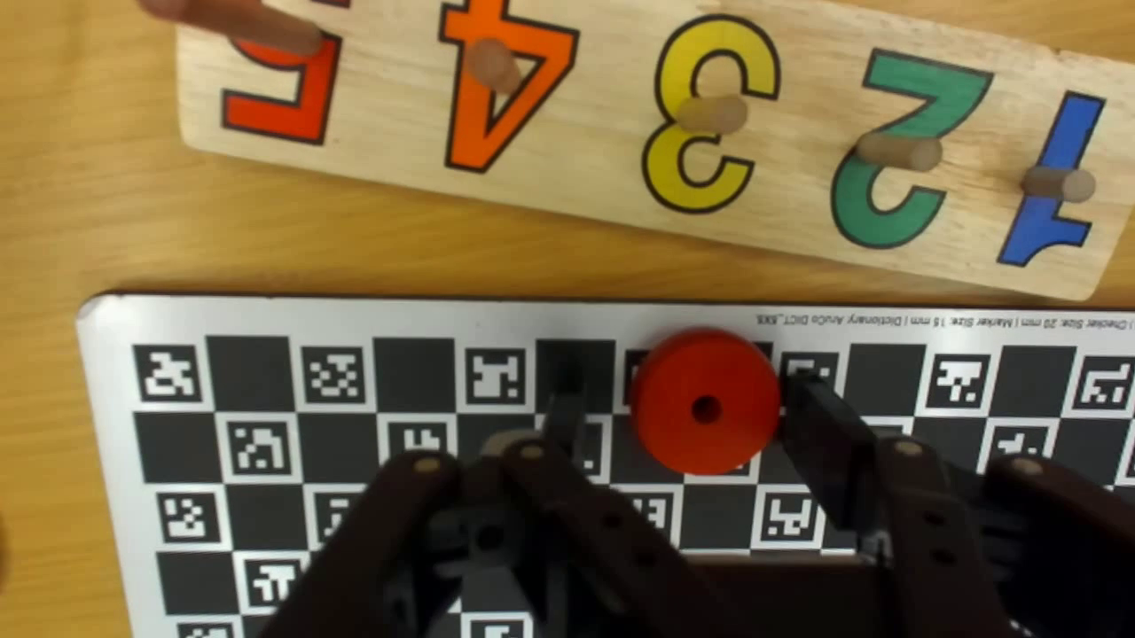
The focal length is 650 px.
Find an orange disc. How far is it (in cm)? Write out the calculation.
Position in the image: (707, 386)
Edges: (631, 401), (779, 401)
Apparent size = 779 − 631 = 148 px
Physical size ≈ 3.6 cm
Distance = focal length × physical size / apparent size = 650 × 3.6 / 148 = 15.8 cm
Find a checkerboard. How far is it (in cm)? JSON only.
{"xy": [262, 395], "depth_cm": 16.3}
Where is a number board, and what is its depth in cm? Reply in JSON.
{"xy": [376, 112], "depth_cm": 13.9}
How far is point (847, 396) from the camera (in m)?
0.170
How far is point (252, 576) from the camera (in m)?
0.177
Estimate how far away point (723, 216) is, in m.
0.150
